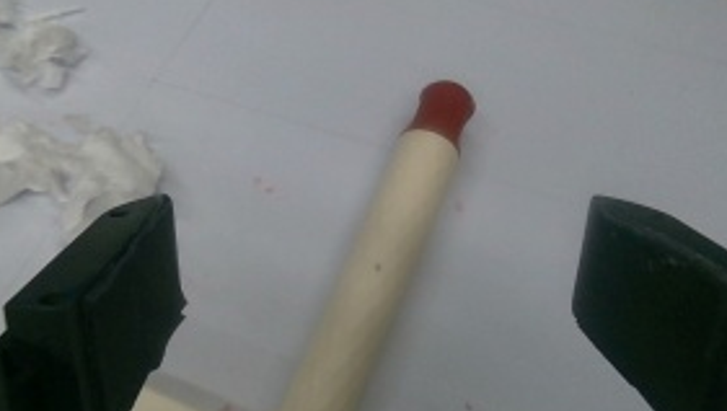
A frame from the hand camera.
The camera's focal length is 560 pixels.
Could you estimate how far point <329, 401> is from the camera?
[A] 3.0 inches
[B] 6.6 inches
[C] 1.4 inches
[B]
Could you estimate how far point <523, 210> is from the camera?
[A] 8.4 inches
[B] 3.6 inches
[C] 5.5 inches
[A]
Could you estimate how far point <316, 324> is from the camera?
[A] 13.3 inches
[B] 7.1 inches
[B]
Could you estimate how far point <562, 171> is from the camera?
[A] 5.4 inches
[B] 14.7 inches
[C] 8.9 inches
[C]
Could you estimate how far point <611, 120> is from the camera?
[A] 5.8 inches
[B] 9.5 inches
[B]
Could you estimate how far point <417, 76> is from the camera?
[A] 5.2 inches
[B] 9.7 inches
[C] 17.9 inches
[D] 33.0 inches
[B]
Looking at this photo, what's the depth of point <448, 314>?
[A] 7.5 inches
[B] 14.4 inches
[A]
